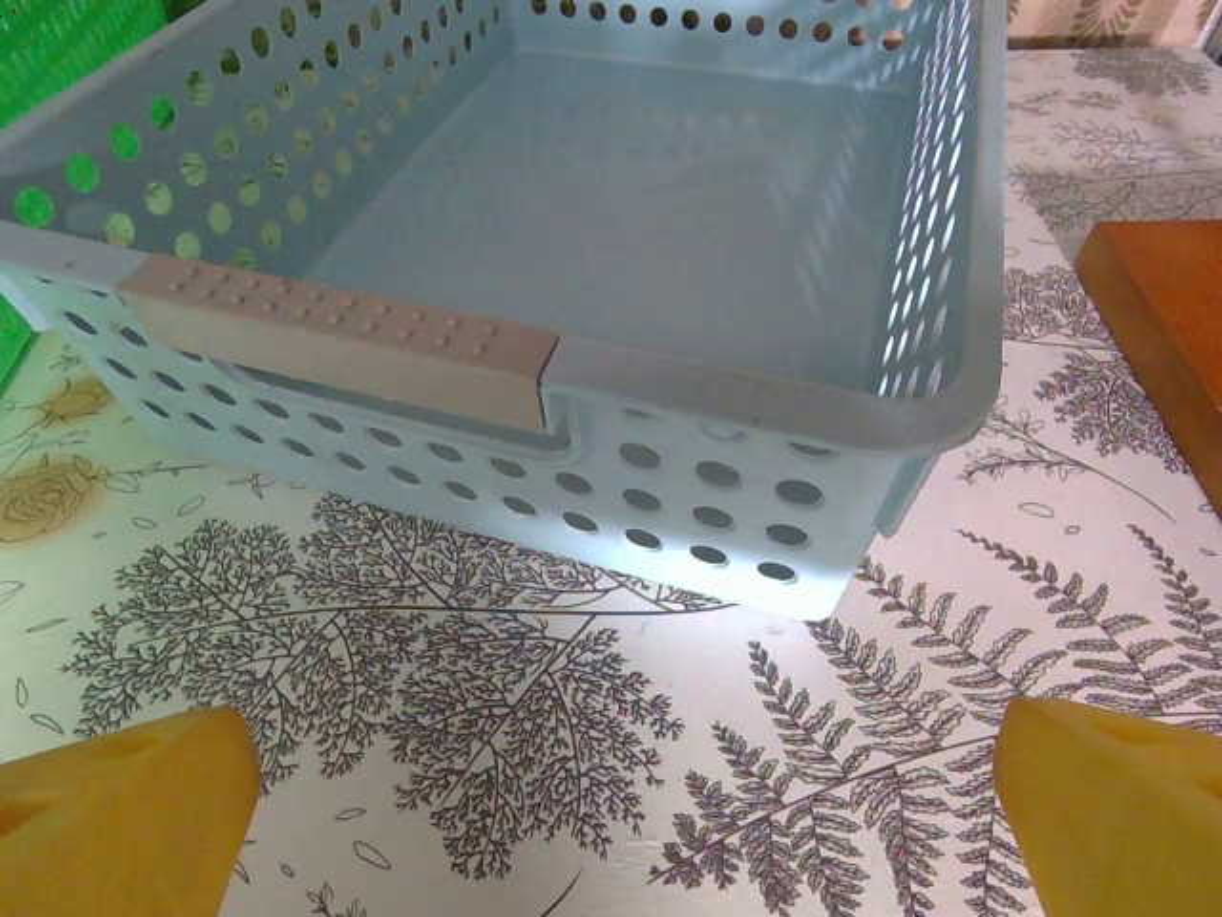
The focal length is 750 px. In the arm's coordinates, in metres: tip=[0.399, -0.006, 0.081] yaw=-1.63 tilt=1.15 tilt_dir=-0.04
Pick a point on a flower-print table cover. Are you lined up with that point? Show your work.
Flower-print table cover: at (499, 726)
Spot straight below the gripper: (635, 867)
Offset right in the picture ≈ -0.029 m
Offset up in the picture ≈ 0.027 m
Picture right, in the arm's axes = (cos(yaw), sin(yaw)) = (cos(-1.63), sin(-1.63)) = (-0.059, -0.998)
Picture up, in the arm's axes = (-sin(yaw), cos(yaw)) = (0.998, -0.059)
Move = offset right × picture right + offset up × picture up = -0.029 × (-0.059, -0.998) + 0.027 × (0.998, -0.059) = (0.029, 0.027) m
Goal = tip + move = (0.399, -0.006) + (0.029, 0.027) = (0.428, 0.021) m
Distance to move = √(0.029² + 0.027²) = 0.040 m
Lined up (within 0.02 m)? 0.040 ≥ 0.02, so no
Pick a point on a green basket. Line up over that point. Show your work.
Green basket: at (52, 39)
Spot straight below the gripper: (635, 867)
Offset right in the picture ≈ -0.189 m
Offset up in the picture ≈ 0.237 m
Picture right, in the arm's axes = (cos(yaw), sin(yaw)) = (cos(-1.63), sin(-1.63)) = (-0.059, -0.998)
Picture up, in the arm's axes = (-sin(yaw), cos(yaw)) = (0.998, -0.059)
Move = offset right × picture right + offset up × picture up = -0.189 × (-0.059, -0.998) + 0.237 × (0.998, -0.059) = (0.248, 0.175) m
Goal = tip + move = (0.399, -0.006) + (0.248, 0.175) = (0.647, 0.169) m
Distance to move = √(0.248² + 0.175²) = 0.304 m
Already lined up (within 0.02 m)? 0.304 ≥ 0.02, so no
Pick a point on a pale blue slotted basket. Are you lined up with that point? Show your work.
Pale blue slotted basket: at (739, 195)
Spot straight below the gripper: (635, 867)
Offset right in the picture ≈ 0.044 m
Offset up in the picture ≈ 0.220 m
Picture right, in the arm's axes = (cos(yaw), sin(yaw)) = (cos(-1.63), sin(-1.63)) = (-0.059, -0.998)
Picture up, in the arm's axes = (-sin(yaw), cos(yaw)) = (0.998, -0.059)
Move = offset right × picture right + offset up × picture up = 0.044 × (-0.059, -0.998) + 0.220 × (0.998, -0.059) = (0.217, -0.057) m
Goal = tip + move = (0.399, -0.006) + (0.217, -0.057) = (0.616, -0.063) m
Distance to move = √(0.217² + (-0.057)²) = 0.224 m
Lined up (within 0.02 m)? 0.224 ≥ 0.02, so no
